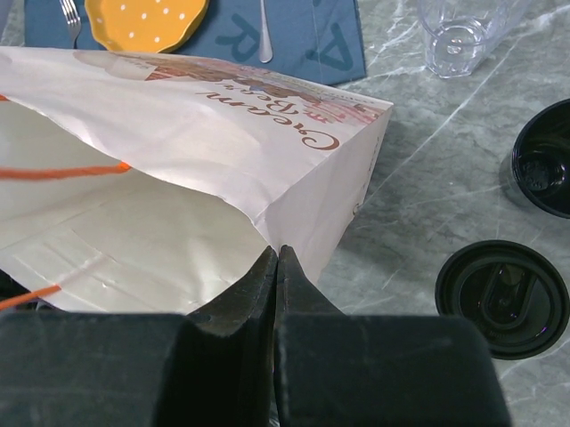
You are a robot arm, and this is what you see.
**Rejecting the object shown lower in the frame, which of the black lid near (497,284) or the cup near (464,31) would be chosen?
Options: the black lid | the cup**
the cup

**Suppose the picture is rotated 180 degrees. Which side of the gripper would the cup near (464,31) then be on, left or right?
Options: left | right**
left

